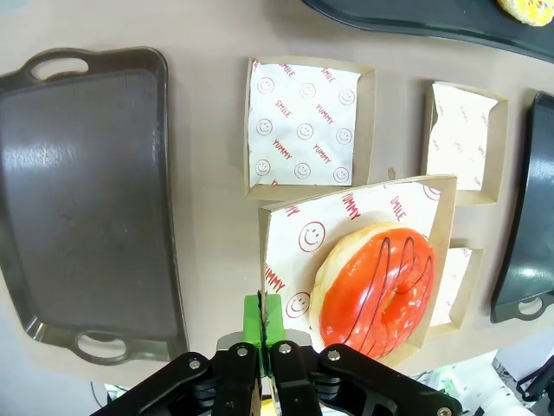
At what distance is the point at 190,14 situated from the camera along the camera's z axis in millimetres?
286

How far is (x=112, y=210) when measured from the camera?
0.339 meters

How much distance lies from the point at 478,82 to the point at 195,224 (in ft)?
1.354

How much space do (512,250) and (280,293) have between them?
450mm

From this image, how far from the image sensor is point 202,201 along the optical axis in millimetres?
350

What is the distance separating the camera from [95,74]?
29.1 cm

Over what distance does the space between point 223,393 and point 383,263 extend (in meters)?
0.108

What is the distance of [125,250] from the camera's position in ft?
1.164

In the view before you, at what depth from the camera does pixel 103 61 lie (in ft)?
0.915

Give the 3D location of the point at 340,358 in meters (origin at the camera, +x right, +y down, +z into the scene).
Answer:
(0.023, 0.048, 0.096)

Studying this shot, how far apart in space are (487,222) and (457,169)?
0.113 m

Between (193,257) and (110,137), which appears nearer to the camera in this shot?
(110,137)

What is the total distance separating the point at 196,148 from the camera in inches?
13.08

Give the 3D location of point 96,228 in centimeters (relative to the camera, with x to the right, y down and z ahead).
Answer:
(-21.4, 1.7, 34.3)

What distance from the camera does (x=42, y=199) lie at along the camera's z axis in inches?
12.80

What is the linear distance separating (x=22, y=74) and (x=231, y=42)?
258 mm

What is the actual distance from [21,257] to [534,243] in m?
0.816

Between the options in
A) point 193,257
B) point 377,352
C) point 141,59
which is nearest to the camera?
point 377,352

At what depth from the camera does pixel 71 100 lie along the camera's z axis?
29.6cm

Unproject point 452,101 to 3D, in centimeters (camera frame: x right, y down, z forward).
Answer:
(22.1, -13.7, 32.3)

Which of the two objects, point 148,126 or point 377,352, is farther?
point 148,126

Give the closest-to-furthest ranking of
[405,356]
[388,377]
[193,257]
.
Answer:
[388,377], [405,356], [193,257]
